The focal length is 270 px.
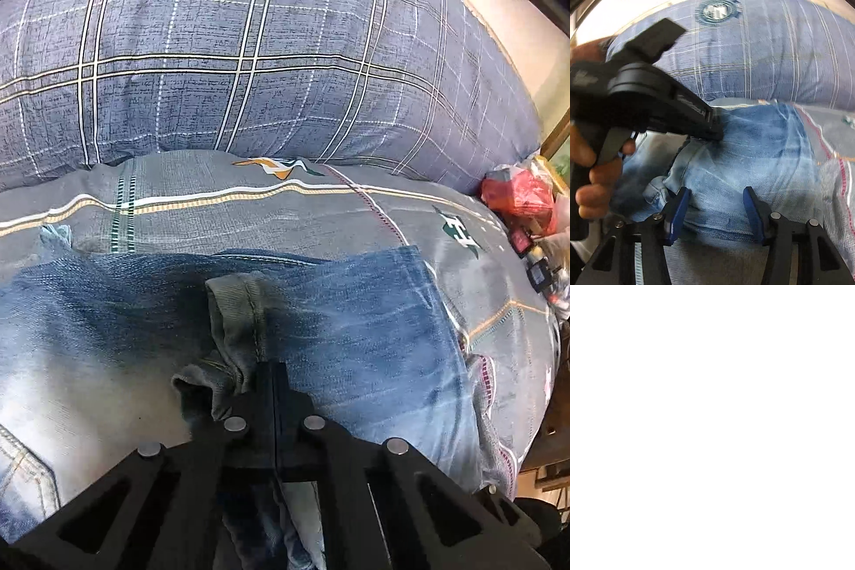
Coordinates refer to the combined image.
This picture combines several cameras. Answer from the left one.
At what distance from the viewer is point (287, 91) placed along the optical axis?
0.239 metres

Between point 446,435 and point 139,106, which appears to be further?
point 139,106

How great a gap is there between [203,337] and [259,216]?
11.5 cm

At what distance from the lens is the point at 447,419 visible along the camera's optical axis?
0.395ft

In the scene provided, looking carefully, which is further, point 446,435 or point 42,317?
point 446,435

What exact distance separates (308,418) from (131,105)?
0.276 meters

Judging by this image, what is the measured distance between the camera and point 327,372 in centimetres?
11.9

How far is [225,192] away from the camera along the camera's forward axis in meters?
0.209

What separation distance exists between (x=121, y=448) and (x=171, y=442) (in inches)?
0.88

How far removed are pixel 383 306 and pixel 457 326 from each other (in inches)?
4.57

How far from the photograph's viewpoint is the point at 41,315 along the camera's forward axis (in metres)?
0.069

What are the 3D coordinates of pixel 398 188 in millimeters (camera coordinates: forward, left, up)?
(336, -160, 135)

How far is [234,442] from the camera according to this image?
0.069 m

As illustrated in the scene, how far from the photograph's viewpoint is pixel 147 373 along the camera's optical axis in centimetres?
9.7

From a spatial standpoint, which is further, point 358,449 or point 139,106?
point 139,106

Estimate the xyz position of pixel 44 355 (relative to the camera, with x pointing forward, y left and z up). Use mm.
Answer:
(67, 89, -25)

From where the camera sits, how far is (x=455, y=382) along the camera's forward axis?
5.35 inches

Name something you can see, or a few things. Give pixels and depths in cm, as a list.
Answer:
- grey patterned bedspread (221, 197): 20.3 cm
- large blue plaid pillow (221, 75): 19.8 cm
